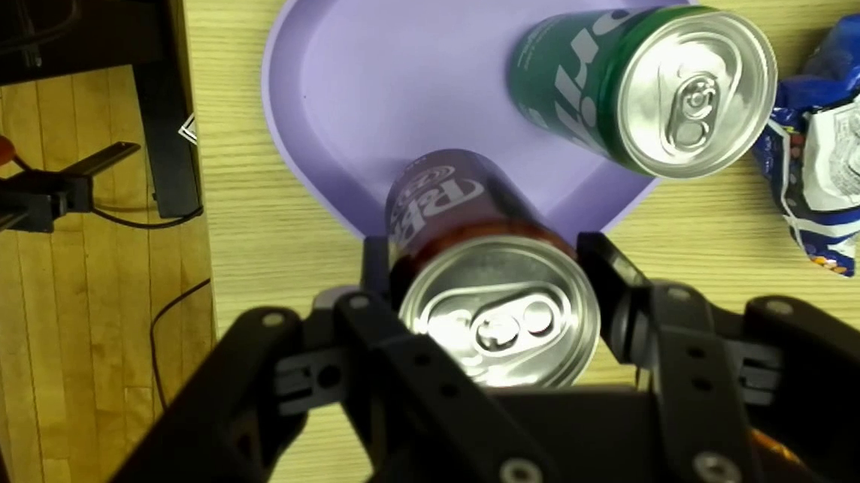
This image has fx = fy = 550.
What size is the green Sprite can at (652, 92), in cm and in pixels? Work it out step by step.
Actual span ≈ 10.8 cm
Edges: (510, 92), (775, 92)
Apparent span = 775 - 510 = 265 px
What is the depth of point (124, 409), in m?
1.177
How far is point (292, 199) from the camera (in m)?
0.285
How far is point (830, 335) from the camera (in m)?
0.108
